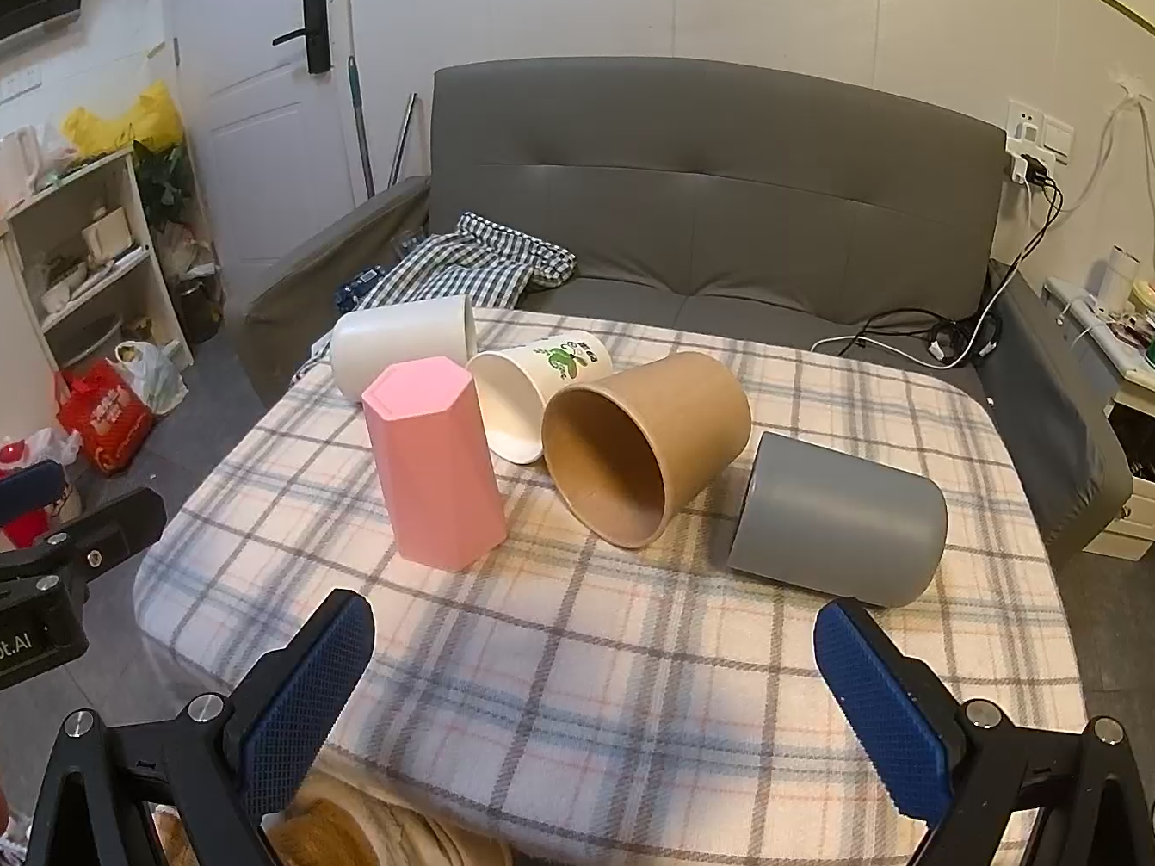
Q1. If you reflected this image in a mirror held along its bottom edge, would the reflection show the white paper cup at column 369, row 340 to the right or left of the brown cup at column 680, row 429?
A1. Left.

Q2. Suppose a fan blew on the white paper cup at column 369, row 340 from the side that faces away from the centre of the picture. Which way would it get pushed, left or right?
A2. Right.

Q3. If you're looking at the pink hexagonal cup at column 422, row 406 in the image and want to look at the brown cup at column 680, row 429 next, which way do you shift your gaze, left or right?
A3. Right.

